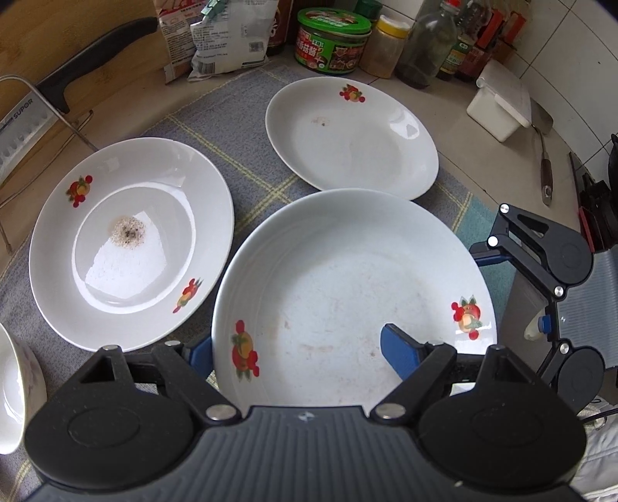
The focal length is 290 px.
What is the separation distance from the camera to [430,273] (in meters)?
0.18

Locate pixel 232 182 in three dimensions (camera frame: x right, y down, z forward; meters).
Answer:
(-0.065, -0.068, 0.243)

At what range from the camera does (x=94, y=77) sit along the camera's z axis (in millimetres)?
170

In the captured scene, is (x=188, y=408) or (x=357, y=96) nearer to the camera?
(x=188, y=408)

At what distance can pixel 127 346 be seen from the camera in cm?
14.8

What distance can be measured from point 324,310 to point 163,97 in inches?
12.18

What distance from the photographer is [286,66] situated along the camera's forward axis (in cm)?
32.8

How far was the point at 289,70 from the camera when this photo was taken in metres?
0.33

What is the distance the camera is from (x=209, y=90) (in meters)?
0.29

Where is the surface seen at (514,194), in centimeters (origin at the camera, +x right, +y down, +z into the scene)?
(30.5, -9.5, 33.2)

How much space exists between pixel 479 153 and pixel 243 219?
0.35m

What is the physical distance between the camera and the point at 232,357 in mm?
125

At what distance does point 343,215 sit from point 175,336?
14.2 cm

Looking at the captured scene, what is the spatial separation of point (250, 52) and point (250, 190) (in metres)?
0.20

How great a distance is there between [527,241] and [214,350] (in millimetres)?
208

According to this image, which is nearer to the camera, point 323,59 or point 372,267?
point 372,267

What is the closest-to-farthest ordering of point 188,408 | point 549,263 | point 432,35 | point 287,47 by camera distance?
point 188,408, point 549,263, point 432,35, point 287,47

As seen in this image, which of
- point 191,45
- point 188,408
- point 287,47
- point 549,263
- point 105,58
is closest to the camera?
point 188,408

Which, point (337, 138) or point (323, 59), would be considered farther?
point (323, 59)

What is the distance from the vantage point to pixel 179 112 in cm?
26.5

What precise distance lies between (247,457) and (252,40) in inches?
15.17

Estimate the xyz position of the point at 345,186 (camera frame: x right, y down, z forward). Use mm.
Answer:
(37, -68, 263)

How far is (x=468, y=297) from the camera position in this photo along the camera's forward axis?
165 mm
